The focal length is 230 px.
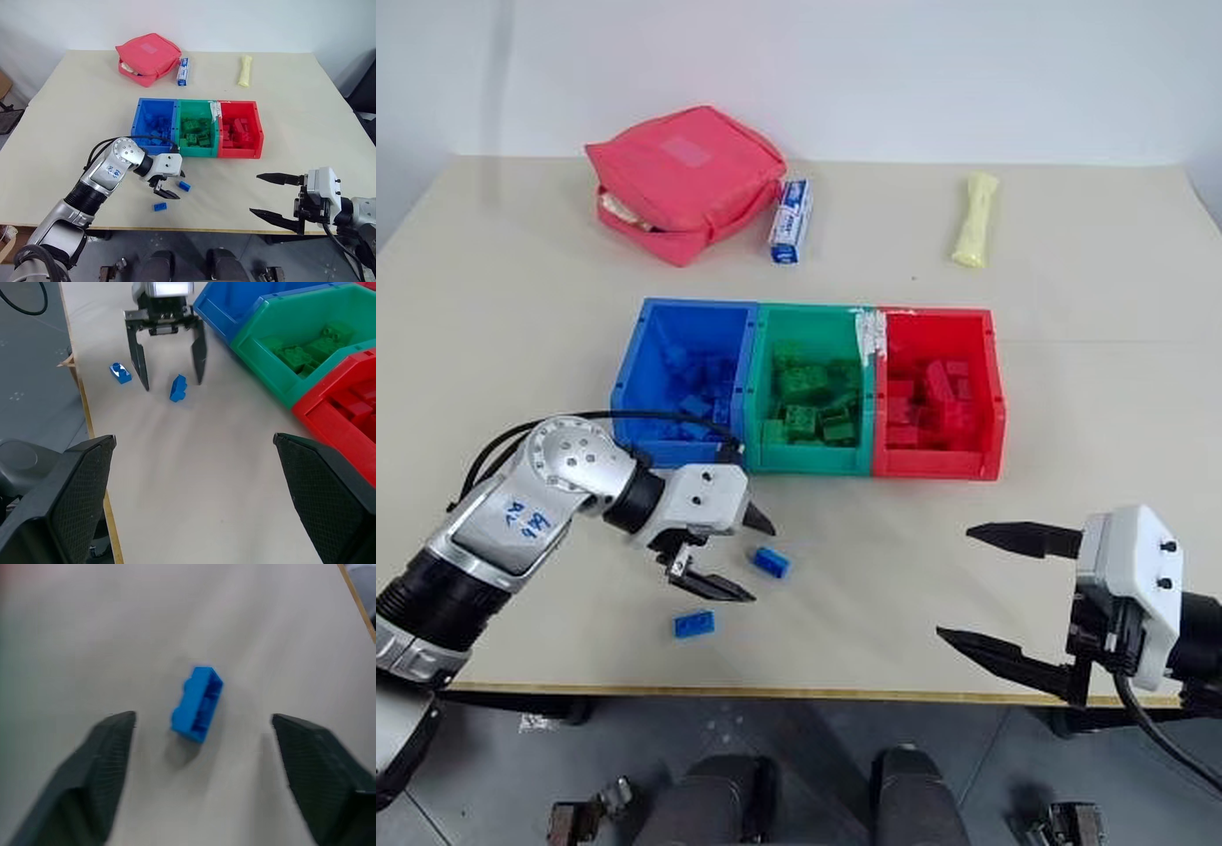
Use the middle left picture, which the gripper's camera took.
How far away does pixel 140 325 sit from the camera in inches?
10.31

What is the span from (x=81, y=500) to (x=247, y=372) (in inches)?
10.70

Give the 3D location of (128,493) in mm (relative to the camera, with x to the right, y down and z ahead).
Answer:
(-49, 62, 199)

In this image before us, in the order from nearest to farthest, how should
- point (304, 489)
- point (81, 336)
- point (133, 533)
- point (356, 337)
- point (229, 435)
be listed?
point (304, 489) < point (133, 533) < point (229, 435) < point (356, 337) < point (81, 336)

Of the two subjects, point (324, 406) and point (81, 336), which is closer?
point (324, 406)

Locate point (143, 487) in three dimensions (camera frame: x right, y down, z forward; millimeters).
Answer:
(-37, 57, 203)

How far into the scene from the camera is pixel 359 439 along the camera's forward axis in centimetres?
18.3

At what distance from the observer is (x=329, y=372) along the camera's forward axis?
0.205 meters

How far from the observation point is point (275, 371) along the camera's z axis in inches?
9.66

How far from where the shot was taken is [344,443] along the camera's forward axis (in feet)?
0.626

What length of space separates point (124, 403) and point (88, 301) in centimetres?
29.0

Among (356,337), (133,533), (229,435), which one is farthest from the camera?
(356,337)

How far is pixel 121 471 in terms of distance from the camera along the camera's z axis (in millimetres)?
213

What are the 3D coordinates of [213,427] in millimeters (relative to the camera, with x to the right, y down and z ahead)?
(30, 6, 246)

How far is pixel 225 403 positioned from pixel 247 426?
1.55 inches

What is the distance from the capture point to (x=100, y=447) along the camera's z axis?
0.280 ft

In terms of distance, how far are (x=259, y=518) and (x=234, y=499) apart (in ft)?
0.080

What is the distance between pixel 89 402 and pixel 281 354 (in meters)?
0.240

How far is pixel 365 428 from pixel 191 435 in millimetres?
157

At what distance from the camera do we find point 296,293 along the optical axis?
27.6 centimetres

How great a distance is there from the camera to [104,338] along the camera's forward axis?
35.6 cm

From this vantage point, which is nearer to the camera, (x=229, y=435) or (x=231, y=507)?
(x=231, y=507)

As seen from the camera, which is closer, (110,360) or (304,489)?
(304,489)
